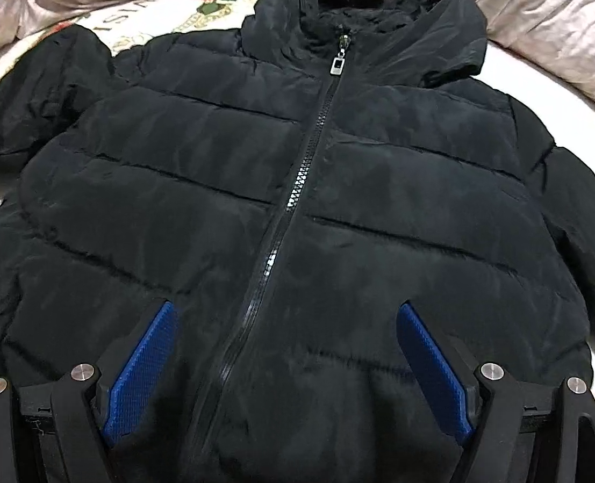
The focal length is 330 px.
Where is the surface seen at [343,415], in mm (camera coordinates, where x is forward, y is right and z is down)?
(140, 22, 82)

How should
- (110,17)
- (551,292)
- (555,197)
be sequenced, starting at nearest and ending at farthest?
(551,292), (555,197), (110,17)

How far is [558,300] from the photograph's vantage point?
0.17 meters

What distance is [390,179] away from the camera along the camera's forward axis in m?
0.21

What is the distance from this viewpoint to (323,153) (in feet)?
0.73

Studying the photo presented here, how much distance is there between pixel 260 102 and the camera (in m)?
0.24

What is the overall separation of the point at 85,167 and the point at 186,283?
127 mm

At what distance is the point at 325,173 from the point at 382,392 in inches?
5.48

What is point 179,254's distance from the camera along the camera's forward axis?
0.18 metres

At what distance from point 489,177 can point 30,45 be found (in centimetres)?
75.2

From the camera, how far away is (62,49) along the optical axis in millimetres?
220

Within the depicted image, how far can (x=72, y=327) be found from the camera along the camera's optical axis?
0.15 m

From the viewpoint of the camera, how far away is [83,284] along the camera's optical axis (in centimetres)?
16.4

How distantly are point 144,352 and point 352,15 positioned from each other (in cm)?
37.7

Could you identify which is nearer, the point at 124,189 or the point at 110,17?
the point at 124,189

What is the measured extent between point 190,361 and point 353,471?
0.312ft

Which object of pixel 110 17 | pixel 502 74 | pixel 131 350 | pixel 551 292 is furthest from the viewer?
pixel 110 17

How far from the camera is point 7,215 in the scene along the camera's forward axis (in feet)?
0.60

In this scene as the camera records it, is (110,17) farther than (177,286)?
Yes

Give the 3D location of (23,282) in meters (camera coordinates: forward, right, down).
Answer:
(0.158, -0.175, 0.031)

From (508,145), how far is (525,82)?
0.24 metres

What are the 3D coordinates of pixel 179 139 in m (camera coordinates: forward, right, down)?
(0.221, -0.085, -0.073)

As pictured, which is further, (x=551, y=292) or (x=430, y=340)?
(x=551, y=292)
